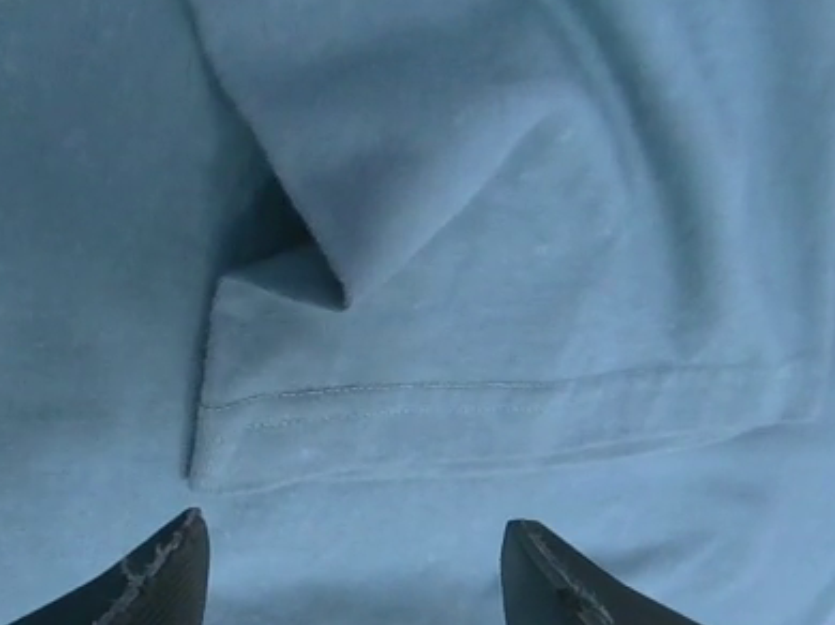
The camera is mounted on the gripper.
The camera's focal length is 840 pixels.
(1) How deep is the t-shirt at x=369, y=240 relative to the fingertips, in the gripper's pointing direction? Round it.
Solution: Something like 0.04 meters.
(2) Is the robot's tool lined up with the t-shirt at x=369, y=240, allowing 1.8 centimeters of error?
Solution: No.
